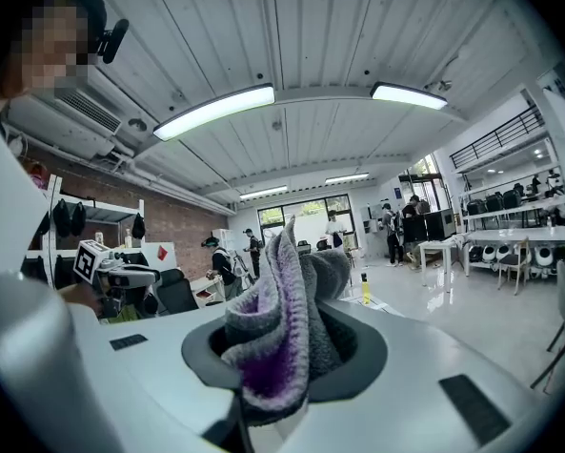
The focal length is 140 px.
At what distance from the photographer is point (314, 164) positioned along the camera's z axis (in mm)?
3315

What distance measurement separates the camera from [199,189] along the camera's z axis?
11.481ft

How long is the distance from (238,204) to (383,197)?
5.568 m

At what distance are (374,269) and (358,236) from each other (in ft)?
5.349

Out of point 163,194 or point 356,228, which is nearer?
point 163,194

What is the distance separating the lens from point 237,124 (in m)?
1.753

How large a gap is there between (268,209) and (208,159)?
2.934 metres

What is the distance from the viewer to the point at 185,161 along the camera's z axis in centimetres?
223.6

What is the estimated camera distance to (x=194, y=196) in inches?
117.25

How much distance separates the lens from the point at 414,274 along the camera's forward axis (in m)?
2.498

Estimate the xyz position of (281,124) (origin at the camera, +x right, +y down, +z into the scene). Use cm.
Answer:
(-1.8, -155.2, 192.1)

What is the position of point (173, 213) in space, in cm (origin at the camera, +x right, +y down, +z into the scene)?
(-237.9, -28.9, 272.4)

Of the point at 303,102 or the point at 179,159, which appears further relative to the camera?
the point at 179,159

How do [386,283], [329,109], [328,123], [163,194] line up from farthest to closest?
[386,283], [163,194], [328,123], [329,109]

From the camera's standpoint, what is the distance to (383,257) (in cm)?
435.2

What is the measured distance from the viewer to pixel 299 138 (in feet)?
7.671

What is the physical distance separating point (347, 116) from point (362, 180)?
12.131 feet
